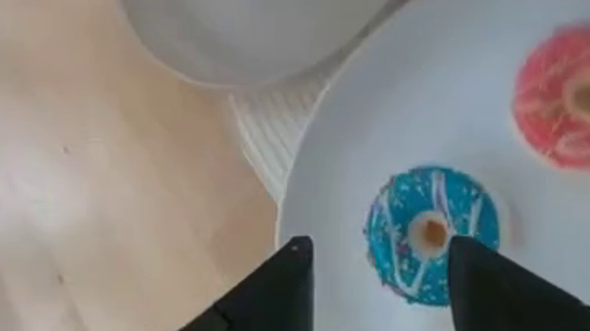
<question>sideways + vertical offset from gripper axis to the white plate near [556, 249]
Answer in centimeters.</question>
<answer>5.9 cm to the right, 2.8 cm down</answer>
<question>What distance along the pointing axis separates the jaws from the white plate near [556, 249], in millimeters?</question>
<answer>56 mm</answer>
